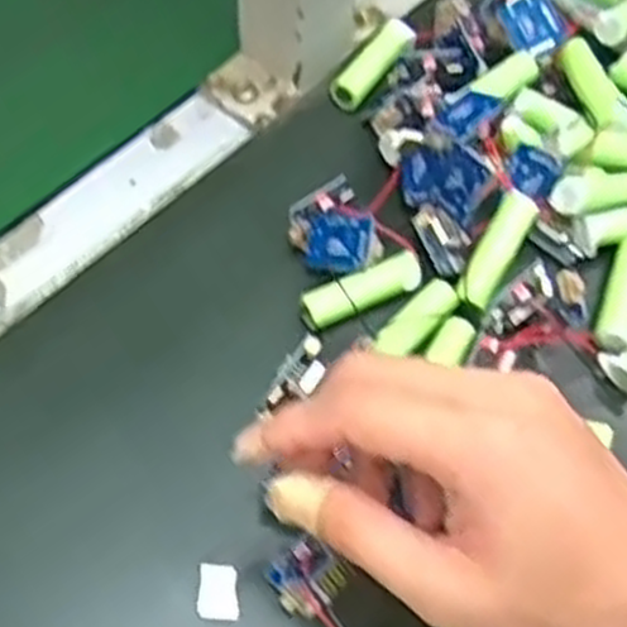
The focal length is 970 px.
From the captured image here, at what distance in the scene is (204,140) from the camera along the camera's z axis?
0.45 m

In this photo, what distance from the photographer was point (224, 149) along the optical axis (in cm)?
44.6

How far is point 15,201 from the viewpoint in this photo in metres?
0.46

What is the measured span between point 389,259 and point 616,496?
6.14 inches

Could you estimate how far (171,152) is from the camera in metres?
0.45

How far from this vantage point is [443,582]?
269 mm

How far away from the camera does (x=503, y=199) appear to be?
410 millimetres

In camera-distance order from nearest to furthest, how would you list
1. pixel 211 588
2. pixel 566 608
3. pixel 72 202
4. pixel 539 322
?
pixel 566 608
pixel 211 588
pixel 539 322
pixel 72 202

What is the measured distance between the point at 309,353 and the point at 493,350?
0.07 meters

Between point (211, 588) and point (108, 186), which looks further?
point (108, 186)

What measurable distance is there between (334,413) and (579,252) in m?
0.19

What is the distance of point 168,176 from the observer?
1.443 ft

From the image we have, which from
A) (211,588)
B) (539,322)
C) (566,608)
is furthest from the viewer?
(539,322)

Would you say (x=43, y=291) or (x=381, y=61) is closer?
(x=43, y=291)

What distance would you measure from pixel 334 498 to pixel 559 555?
0.07m

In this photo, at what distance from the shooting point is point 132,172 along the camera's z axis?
1.444 feet

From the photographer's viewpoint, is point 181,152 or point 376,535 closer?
point 376,535

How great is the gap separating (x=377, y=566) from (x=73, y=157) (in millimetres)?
271

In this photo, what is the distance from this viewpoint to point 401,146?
41.5cm

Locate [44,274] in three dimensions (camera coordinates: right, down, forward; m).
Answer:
(-0.114, -0.016, 0.408)

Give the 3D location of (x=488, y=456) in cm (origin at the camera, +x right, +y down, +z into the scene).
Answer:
(4.7, 3.8, 26.0)

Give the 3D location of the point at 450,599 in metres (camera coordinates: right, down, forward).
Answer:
(0.038, 0.080, 0.268)

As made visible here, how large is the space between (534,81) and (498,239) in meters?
0.09
